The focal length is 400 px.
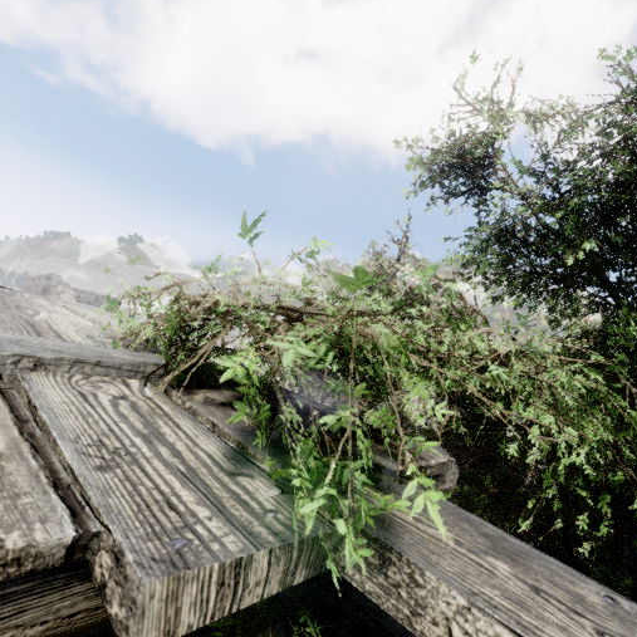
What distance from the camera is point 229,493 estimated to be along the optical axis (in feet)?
3.71

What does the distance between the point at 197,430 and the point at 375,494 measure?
0.75 m

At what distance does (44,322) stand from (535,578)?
2955 mm

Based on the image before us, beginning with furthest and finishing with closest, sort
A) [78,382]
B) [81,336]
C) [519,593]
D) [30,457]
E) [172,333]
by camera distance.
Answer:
[81,336] → [172,333] → [78,382] → [30,457] → [519,593]

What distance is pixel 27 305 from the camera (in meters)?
3.08

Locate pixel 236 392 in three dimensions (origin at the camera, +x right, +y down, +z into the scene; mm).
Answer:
(-496, 455, 2435)

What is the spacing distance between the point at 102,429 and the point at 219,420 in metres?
0.52

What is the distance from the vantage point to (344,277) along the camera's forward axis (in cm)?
110

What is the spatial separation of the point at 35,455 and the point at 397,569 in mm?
1017

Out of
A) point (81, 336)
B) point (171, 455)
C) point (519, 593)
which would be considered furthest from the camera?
point (81, 336)

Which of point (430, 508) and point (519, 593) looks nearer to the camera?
point (430, 508)

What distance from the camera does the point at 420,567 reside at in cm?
98

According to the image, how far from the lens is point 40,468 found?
1042 mm

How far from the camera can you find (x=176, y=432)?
145 cm

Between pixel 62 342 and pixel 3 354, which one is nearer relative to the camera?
pixel 3 354

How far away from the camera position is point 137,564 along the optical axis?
752 mm

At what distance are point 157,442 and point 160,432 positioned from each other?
0.09 metres

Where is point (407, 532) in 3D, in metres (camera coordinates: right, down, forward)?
(0.26, 0.62, 1.15)

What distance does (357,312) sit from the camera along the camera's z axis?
1629 millimetres

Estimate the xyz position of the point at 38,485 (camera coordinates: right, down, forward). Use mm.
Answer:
(-669, 401, 957)

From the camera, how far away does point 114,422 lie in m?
1.37

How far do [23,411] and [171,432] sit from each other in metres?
0.51
